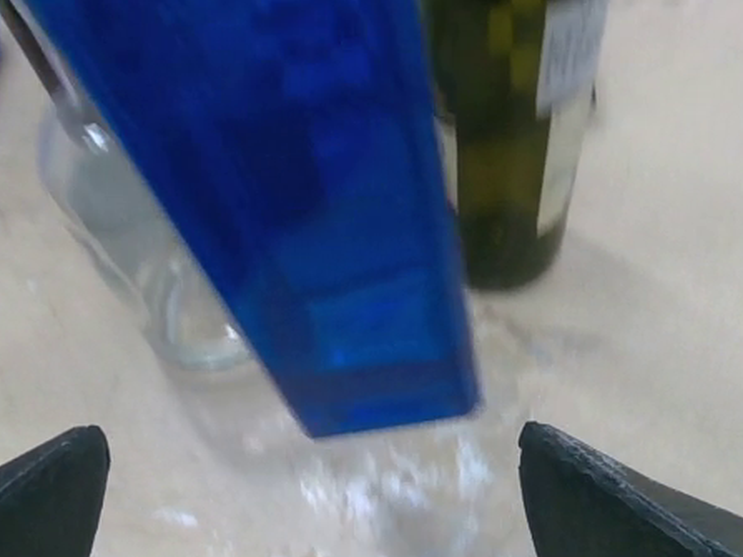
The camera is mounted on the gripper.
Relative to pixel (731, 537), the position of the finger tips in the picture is higher.
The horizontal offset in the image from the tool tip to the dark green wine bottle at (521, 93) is 8 cm to the right.
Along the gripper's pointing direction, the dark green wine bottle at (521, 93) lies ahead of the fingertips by 18 cm.
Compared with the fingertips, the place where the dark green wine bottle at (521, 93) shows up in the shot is higher.
